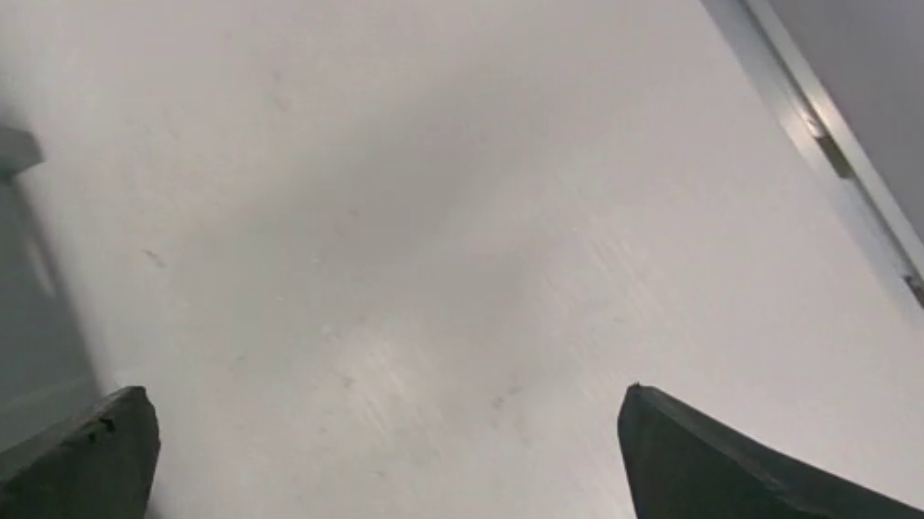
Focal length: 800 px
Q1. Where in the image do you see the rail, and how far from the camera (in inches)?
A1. column 869, row 202, 15 in

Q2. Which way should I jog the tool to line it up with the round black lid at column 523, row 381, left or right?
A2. Not in frame.

